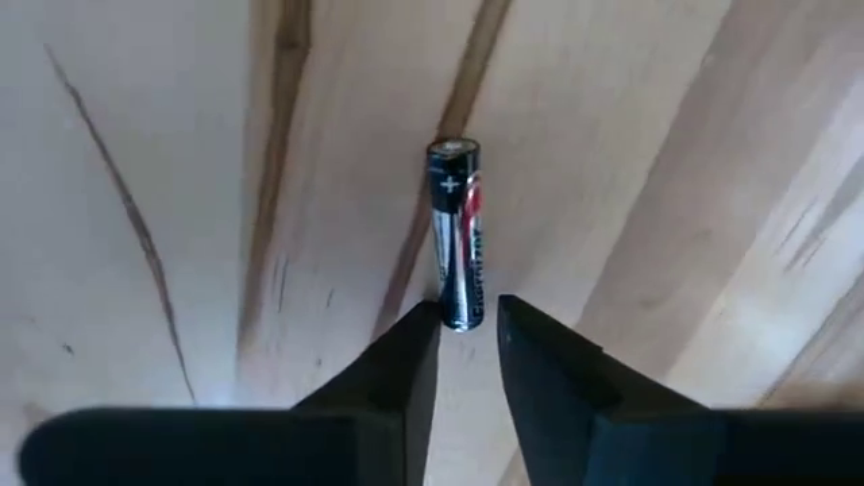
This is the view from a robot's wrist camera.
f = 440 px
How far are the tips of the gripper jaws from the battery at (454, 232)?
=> approx. 30mm
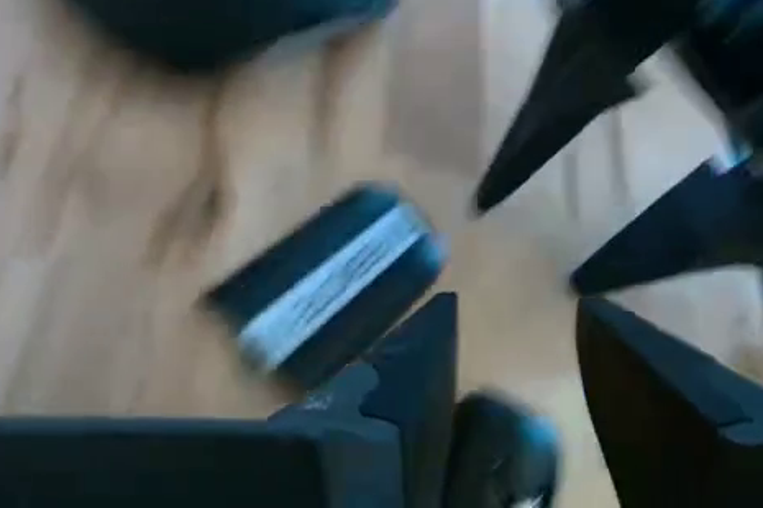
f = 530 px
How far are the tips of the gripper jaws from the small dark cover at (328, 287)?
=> approx. 59mm
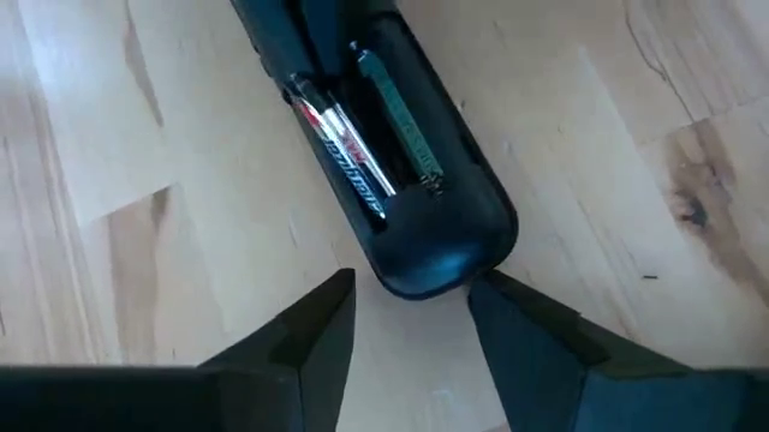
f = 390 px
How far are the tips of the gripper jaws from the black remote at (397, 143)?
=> approx. 40mm
